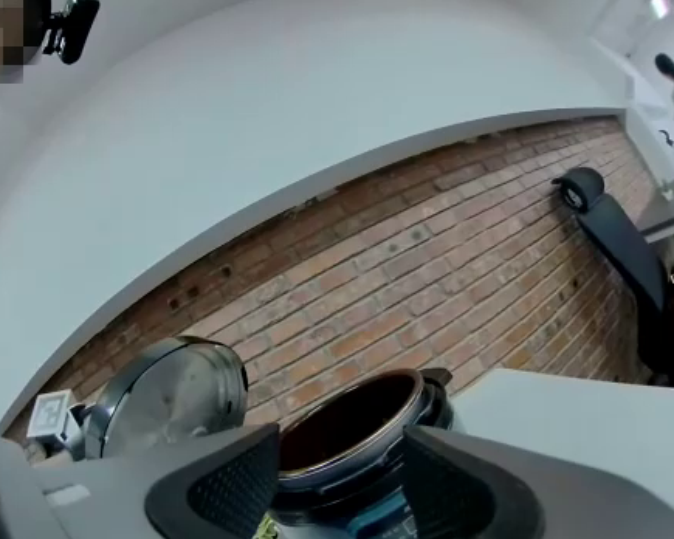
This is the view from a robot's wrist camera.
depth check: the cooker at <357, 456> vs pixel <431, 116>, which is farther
pixel <431, 116>
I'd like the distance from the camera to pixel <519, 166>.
78.4 cm
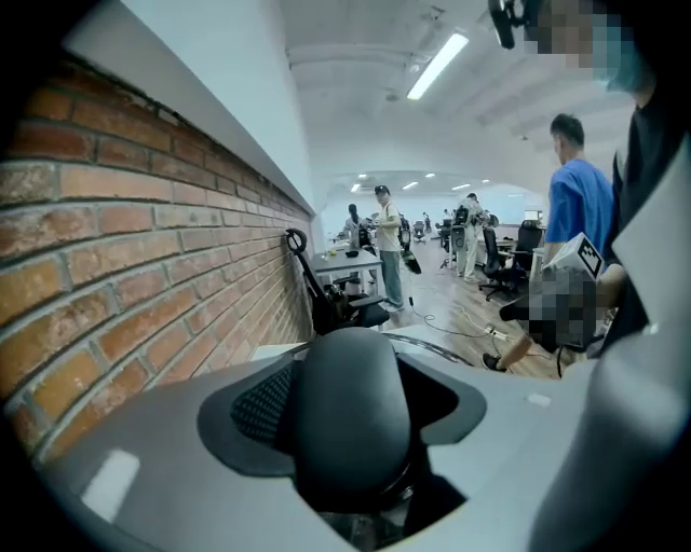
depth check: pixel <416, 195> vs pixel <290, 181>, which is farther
pixel <416, 195>
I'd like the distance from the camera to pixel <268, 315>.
67.8 cm
